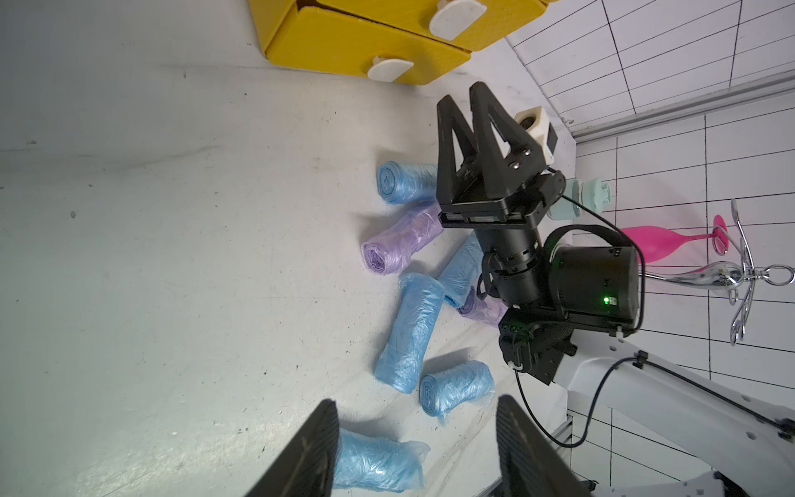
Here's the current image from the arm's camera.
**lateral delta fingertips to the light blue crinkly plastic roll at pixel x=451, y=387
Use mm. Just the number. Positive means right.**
49

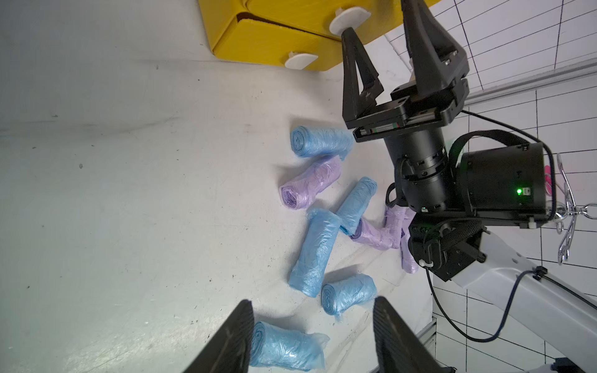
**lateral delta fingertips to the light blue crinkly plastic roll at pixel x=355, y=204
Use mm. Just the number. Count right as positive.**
81

